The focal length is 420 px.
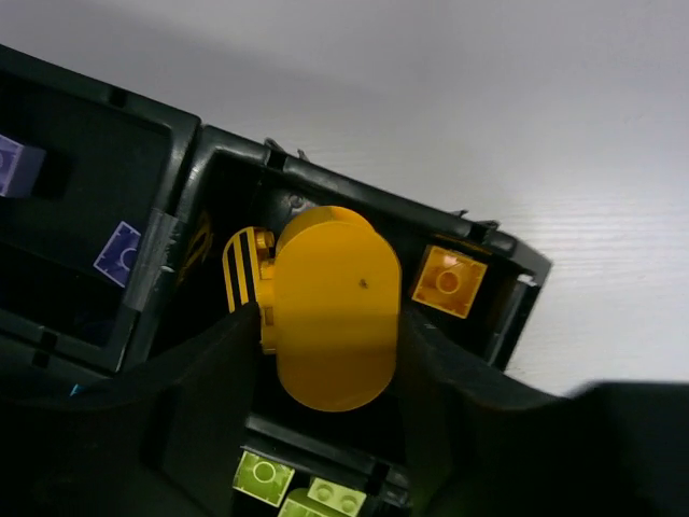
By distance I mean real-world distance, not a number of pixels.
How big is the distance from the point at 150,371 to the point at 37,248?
0.230 meters

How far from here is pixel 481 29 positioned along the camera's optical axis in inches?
9.42

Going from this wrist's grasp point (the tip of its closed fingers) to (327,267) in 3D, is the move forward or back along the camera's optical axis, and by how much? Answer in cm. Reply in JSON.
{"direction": "back", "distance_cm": 2.1}

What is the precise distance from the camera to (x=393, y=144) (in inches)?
9.73

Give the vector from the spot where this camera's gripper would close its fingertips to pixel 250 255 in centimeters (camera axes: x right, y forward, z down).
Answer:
(-4.2, 7.1, -2.2)

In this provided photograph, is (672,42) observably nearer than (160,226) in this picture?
No

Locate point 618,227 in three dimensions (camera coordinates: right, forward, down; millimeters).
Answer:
(164, 245, -22)

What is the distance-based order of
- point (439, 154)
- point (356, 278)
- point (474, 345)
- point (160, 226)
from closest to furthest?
1. point (356, 278)
2. point (160, 226)
3. point (474, 345)
4. point (439, 154)

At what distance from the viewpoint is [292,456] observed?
0.184 meters

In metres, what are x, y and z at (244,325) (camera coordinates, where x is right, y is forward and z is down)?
(-0.029, 0.128, 0.018)

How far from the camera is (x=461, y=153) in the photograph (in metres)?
0.246

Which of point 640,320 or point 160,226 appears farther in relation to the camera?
point 640,320

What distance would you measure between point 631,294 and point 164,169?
0.865 ft

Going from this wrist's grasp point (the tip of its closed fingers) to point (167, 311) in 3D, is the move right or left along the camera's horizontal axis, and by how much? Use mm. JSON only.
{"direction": "left", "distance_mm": 71}

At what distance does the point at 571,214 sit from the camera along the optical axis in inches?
9.67

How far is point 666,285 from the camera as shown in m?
0.246

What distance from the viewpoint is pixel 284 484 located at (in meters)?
0.242

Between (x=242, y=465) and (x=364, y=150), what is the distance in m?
0.197

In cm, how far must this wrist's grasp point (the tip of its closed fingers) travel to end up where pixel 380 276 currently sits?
3.0

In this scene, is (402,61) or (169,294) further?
(402,61)

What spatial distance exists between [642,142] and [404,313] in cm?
20.7

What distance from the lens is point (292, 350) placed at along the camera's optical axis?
0.135 metres

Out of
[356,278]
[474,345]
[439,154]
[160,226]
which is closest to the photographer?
[356,278]

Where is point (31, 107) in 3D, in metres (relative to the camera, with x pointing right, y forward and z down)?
(-0.186, 0.251, -0.095)

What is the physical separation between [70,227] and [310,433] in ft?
0.643

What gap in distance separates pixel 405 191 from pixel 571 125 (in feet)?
0.336

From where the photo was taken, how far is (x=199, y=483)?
90 millimetres
